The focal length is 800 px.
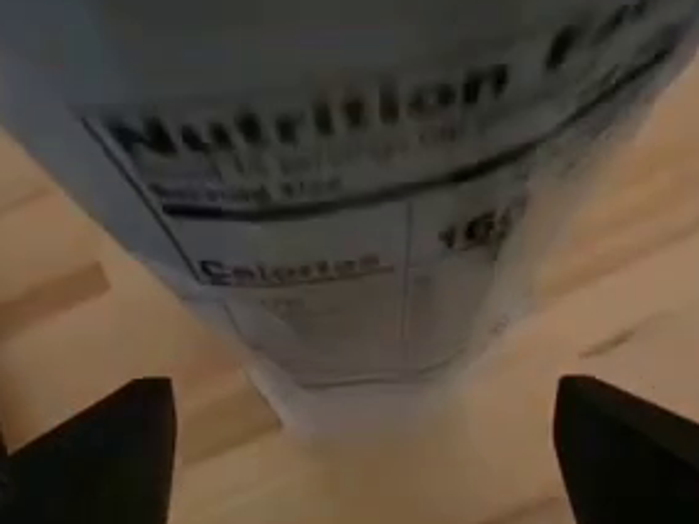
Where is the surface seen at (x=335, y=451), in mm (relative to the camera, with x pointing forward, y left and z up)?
(266, 5, -64)

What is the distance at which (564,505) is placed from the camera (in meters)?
0.263

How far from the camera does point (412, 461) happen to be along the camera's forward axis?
0.876 feet

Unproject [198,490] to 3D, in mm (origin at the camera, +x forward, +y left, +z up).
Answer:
(261, 51, -76)

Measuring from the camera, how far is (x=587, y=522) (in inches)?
3.84

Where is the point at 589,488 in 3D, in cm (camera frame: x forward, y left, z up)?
(9.8, -2.9, -2.8)

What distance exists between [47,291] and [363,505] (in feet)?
0.437

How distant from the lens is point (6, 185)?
0.952 ft

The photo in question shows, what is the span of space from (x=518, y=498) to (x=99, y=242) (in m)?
0.171

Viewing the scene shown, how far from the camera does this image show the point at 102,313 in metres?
0.277

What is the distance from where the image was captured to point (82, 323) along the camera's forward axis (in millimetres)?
276

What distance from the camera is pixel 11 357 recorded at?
271 mm

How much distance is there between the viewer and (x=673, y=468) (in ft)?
0.264

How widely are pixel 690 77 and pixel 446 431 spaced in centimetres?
16.8

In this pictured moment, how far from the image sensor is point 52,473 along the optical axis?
72 millimetres
